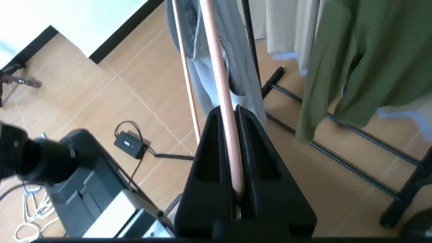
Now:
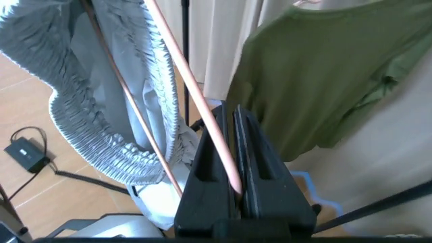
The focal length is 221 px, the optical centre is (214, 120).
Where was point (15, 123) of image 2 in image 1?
[113, 121]
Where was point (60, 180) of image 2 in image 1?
[160, 161]
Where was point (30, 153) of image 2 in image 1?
[132, 143]
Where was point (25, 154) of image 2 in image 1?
[128, 144]
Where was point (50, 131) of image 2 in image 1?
[140, 121]
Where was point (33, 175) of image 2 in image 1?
[139, 160]
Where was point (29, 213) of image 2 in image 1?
[148, 190]
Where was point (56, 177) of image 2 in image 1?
[156, 160]
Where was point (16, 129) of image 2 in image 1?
[116, 125]
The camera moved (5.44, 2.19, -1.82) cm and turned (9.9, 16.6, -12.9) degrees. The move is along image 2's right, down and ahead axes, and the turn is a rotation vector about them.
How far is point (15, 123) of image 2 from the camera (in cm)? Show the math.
Same point in image 1: (113, 121)
Lens distortion: small
Without the rotation = (113, 121) rotated by (-9.9, -16.6, 12.9) degrees = (18, 128)
Shift in y = 128 - 123 = 5 px, too small to triangulate
Depth ≈ 122.5 cm
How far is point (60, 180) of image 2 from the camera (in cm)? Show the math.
Same point in image 1: (160, 161)
Lens distortion: small
Without the rotation = (160, 161) rotated by (-9.9, -16.6, 12.9) degrees = (66, 187)
Shift in y = 187 - 180 = 7 px, too small to triangulate
Depth ≈ 105.8 cm
